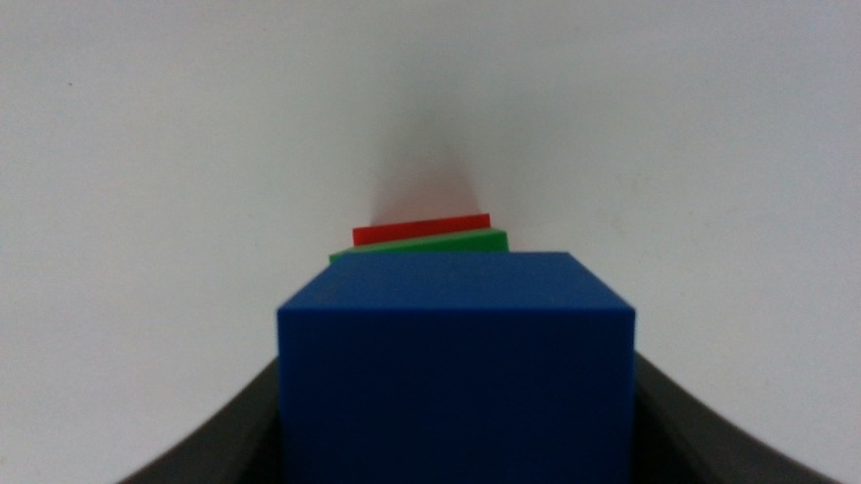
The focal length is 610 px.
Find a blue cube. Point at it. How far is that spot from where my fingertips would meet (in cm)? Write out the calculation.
Where the fingertips would meet: at (459, 409), depth ≈ 11.9 cm
Blue cube: at (455, 360), depth ≈ 9.5 cm
Forward = object depth − fingertip depth = 9.5 − 11.9 = -2.4 cm
Right of the fingertips ≈ -0.2 cm
Down from the fingertips ≈ -1.4 cm
Total distance = √(forward² + right² + down²) = √((-2.4)² + (-0.2)² + (-1.4)²) = 2.8 cm
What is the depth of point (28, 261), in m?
0.249
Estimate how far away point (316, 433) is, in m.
0.097
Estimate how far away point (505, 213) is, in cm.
25.8
